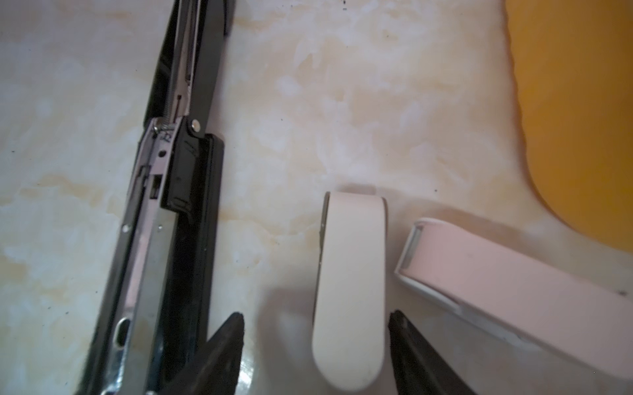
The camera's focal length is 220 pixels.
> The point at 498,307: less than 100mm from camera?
yes
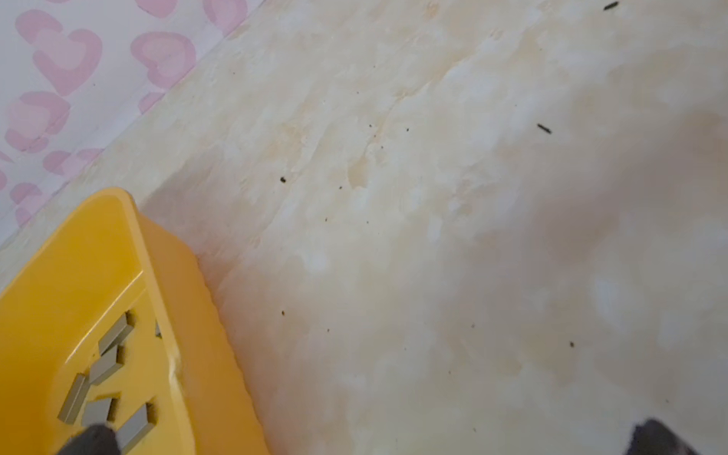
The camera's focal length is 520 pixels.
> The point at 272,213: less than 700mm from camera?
yes
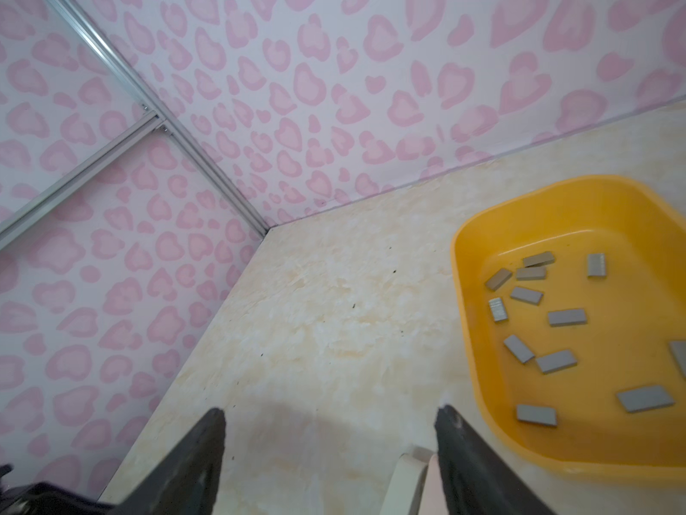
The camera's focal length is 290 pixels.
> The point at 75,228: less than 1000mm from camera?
yes
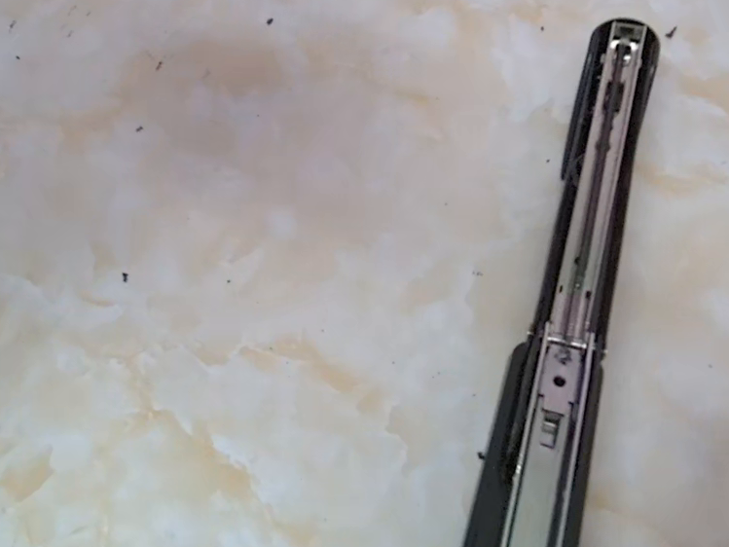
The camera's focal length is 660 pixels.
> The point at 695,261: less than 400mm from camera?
yes
